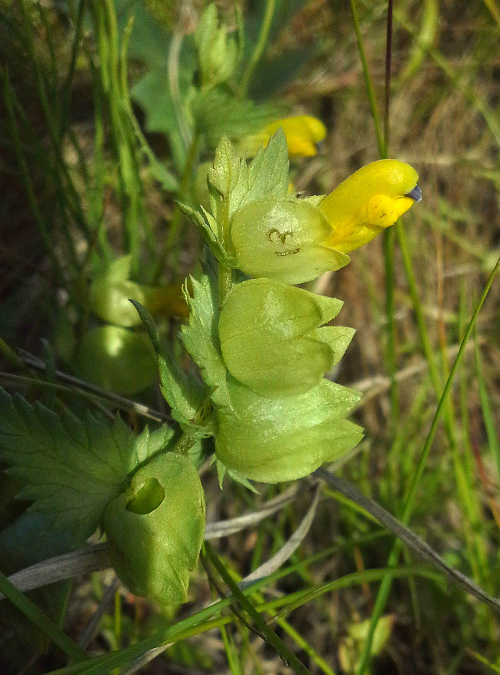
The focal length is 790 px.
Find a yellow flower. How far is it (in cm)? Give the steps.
Position in the image: (322, 224)
Edges: (236, 259), (416, 181)
Span in pixels = √((416 − 236)² + (259 − 181)²) = 196 px
Actual span ≈ 2.1 cm
Depth = focal length × actual span ÷ span in pixels = 790 × 2.1 ÷ 196 = 8.5 cm
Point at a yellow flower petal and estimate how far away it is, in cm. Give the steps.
Position in the image: (369, 202)
Edges: (324, 242), (412, 167)
Span in pixels = √((412 − 324)² + (242 − 167)²) = 116 px
Actual span ≈ 1.2 cm
Depth = focal length × actual span ÷ span in pixels = 790 × 1.2 ÷ 116 = 8.2 cm
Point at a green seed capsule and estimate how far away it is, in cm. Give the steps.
Position in the image: (157, 528)
Edges: (148, 597), (170, 453)
Span in pixels = √((170 − 148)² + (597 − 453)²) = 146 px
Actual span ≈ 1.5 cm
Depth = focal length × actual span ÷ span in pixels = 790 × 1.5 ÷ 146 = 8.1 cm
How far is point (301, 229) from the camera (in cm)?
8.2
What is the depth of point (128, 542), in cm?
8.4
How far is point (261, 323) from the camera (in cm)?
8.2
